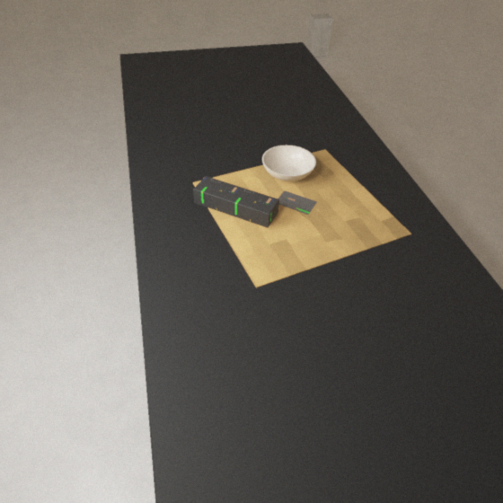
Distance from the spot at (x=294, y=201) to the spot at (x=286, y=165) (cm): 14
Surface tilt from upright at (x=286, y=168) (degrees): 88
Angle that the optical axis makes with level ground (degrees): 46
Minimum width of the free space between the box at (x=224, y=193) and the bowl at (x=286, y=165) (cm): 9
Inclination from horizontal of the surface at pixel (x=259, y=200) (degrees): 0
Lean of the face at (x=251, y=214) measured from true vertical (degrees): 1
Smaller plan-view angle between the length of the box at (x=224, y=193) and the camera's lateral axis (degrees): 26
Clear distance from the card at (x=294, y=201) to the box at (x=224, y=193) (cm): 3
